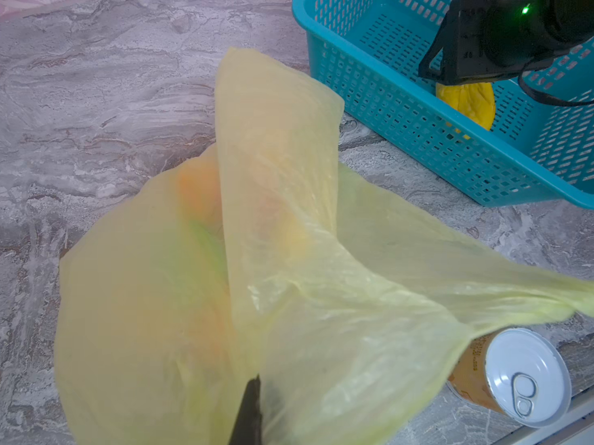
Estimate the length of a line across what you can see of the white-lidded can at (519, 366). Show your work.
Actual size ≈ 7.4 cm
Edge pixels: (500, 412), (534, 332)
Size in the image = √((534 − 500)² + (412 − 332)²) = 87 px
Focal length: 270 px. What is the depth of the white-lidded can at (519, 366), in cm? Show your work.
Depth = focal length × actual size / size in the image = 270 × 7.4 / 87 = 23.0 cm
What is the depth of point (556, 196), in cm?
25.8
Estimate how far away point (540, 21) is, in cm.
20.4
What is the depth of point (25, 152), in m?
0.344
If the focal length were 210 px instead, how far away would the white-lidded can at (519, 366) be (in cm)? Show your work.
Depth = focal length × actual size / size in the image = 210 × 7.4 / 87 = 17.9 cm
